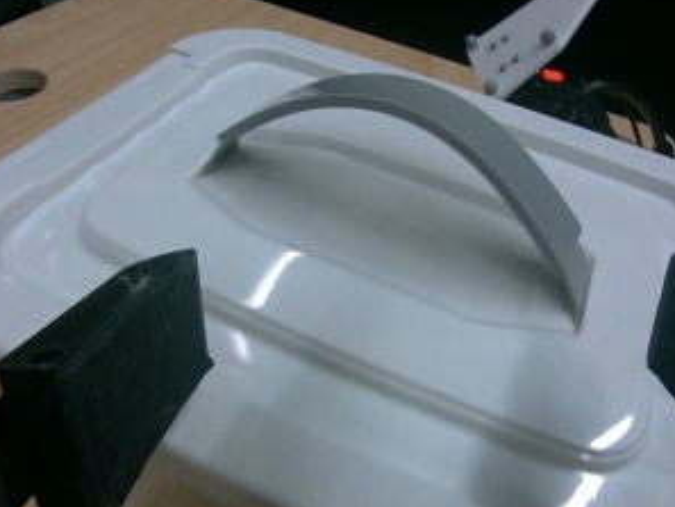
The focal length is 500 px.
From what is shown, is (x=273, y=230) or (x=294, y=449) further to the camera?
(x=273, y=230)

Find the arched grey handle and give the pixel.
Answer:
(435, 114)

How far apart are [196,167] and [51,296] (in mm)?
62

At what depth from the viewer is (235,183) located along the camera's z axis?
0.548ft

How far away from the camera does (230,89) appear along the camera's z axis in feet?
0.68

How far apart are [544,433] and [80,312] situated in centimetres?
10.0

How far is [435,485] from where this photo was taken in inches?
4.10

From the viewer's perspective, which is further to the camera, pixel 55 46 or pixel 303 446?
pixel 55 46

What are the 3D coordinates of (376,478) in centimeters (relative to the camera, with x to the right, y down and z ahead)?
(0.8, 4.8, 10.5)

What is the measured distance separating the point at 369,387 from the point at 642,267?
101 millimetres

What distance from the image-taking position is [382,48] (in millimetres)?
490

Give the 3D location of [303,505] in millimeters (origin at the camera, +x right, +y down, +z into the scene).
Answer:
(-7, 51, 101)

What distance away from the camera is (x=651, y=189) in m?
0.18

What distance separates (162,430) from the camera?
0.08m

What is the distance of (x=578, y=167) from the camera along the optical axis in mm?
186

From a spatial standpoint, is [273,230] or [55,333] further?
[273,230]

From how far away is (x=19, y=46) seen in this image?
465 mm

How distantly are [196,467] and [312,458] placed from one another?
0.02 m
